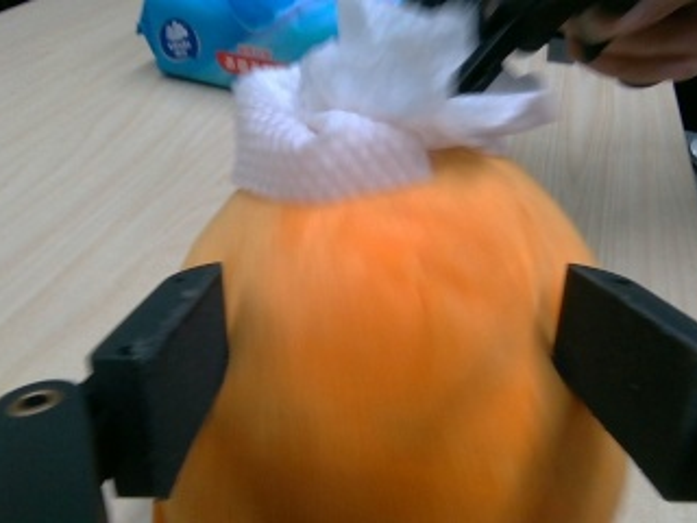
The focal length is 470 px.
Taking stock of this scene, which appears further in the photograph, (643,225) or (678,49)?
(643,225)

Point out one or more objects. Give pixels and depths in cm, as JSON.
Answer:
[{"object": "crown", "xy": [369, 120], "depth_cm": 11.1}]

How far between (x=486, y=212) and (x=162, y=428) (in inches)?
3.28

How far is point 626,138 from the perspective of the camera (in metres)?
0.303

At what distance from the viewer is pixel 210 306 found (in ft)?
0.279

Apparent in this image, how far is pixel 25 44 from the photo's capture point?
40.3 centimetres

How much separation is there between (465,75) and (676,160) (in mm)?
232

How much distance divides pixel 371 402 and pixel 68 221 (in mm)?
223

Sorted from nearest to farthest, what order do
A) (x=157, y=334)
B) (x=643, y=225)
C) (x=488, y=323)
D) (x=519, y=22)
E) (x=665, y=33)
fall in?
(x=157, y=334) < (x=488, y=323) < (x=519, y=22) < (x=665, y=33) < (x=643, y=225)

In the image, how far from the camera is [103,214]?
0.248 metres

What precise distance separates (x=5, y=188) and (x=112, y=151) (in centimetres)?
6.0

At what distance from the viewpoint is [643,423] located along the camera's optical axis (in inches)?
2.92

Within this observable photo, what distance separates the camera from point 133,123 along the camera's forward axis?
0.313 m

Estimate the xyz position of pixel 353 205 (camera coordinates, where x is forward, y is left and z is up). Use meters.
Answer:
(0.111, -0.001, 0.013)

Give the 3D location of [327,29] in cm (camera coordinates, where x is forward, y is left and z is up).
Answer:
(28.1, 1.2, 13.8)

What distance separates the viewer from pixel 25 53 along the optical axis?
391 mm

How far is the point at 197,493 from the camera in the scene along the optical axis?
91 millimetres

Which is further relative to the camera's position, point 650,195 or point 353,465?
point 650,195
